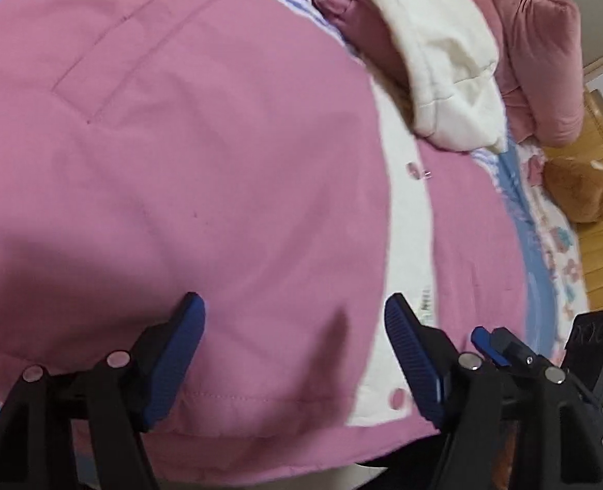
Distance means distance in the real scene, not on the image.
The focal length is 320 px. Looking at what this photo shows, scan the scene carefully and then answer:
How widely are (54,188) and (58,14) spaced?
0.09 meters

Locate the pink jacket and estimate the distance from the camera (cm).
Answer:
(169, 176), 11.4 cm

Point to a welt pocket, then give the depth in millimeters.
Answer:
[138, 42], 113 millimeters

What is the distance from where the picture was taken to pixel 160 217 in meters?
0.11

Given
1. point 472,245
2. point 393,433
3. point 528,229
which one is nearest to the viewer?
point 393,433

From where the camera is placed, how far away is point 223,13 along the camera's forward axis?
147 millimetres

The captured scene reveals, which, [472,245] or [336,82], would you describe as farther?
[472,245]

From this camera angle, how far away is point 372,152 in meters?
0.20

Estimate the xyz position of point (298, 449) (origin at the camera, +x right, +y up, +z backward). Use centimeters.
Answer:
(-0.1, -9.1, -12.1)

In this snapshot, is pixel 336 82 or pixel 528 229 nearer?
pixel 336 82

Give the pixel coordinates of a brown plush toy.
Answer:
[583, 192]

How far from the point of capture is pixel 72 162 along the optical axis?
0.294 ft

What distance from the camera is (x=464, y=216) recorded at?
0.27 m

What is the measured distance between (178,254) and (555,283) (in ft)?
3.13

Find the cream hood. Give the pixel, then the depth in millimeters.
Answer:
(443, 57), 237 millimeters

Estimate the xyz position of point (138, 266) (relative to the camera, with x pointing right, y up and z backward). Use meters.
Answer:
(-0.056, -0.008, -0.099)

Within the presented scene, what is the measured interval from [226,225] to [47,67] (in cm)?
10.7

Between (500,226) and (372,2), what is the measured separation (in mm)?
298

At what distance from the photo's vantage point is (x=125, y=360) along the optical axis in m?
0.07

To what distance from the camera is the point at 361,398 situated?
150 millimetres

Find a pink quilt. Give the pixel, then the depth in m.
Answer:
(536, 42), 0.543 m

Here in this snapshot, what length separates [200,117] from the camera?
5.01 inches
